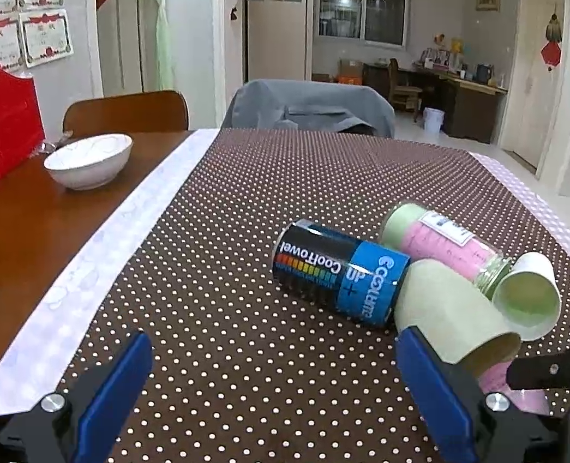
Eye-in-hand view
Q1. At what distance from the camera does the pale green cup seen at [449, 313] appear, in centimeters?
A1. 20.4 centimeters

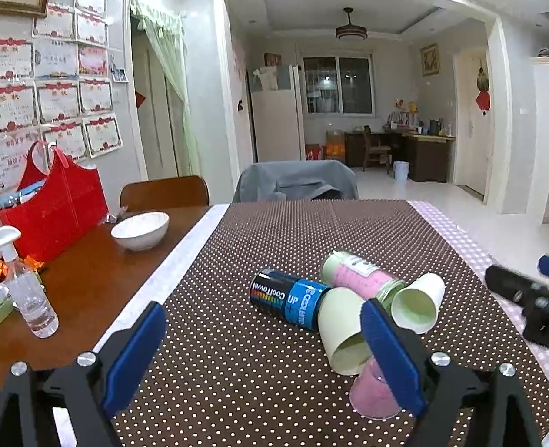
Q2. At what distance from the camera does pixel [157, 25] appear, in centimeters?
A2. 147.1 centimeters

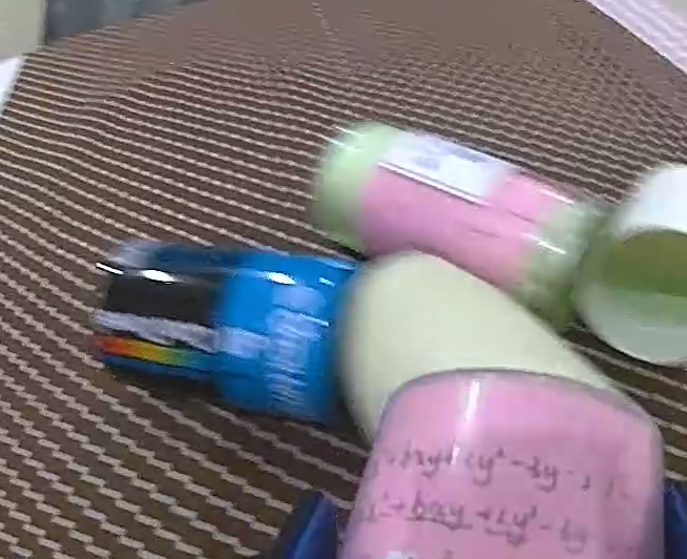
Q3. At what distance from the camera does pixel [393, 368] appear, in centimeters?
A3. 21.0 centimeters

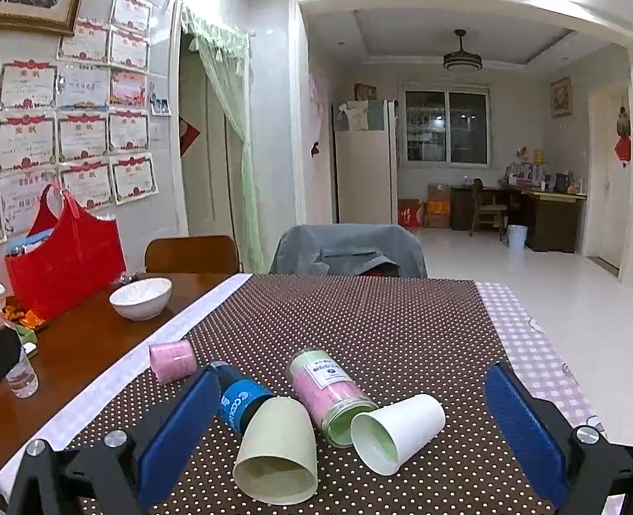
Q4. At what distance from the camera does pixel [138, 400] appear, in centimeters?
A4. 41.9 centimeters

